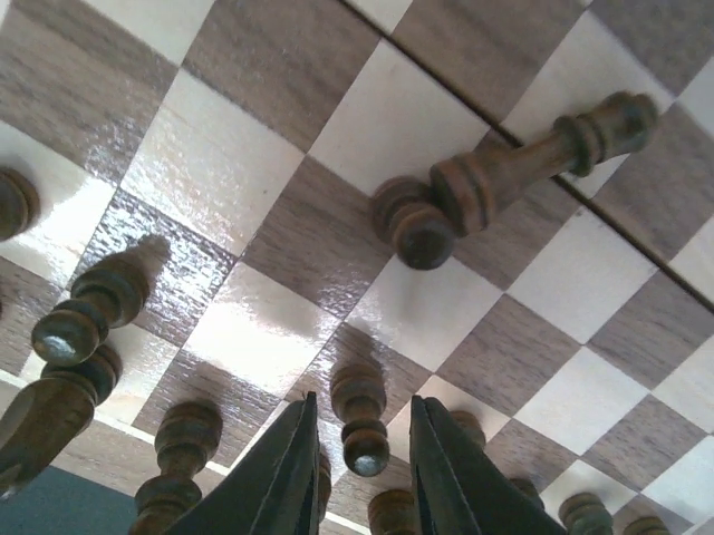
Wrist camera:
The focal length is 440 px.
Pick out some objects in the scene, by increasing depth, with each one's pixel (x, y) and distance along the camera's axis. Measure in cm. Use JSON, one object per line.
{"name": "brown wooden chess piece", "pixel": [405, 216], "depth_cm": 8.1}
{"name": "brown wooden chess piece", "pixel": [470, 190], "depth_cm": 8.5}
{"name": "brown wooden chess piece", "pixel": [50, 411], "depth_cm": 8.9}
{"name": "wooden chessboard", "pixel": [247, 144], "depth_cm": 9.5}
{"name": "brown wooden chess piece", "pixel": [112, 292], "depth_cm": 9.5}
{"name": "brown wooden chess piece", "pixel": [358, 394], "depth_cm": 11.1}
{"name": "brown wooden chess piece", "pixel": [189, 435], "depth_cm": 11.1}

